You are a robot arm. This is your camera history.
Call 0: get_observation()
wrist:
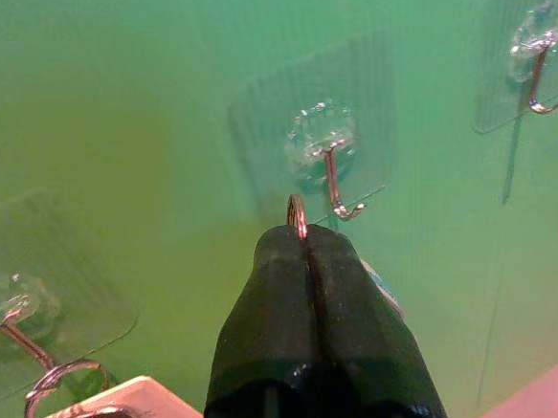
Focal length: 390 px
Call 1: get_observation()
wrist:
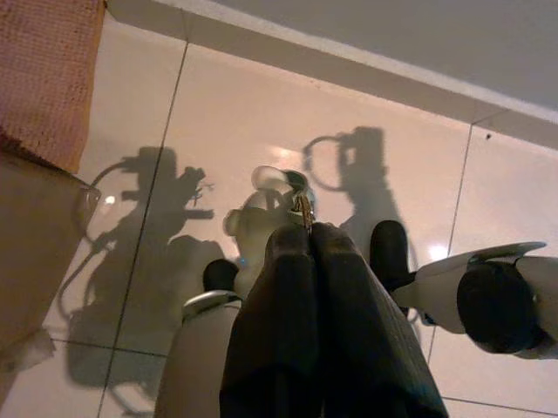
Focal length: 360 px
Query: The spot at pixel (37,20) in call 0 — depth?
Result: 82 mm
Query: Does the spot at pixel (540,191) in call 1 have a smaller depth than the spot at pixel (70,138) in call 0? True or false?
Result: false
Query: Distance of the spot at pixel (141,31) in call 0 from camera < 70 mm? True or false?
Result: false
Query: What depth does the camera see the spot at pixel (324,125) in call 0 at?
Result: 125 mm
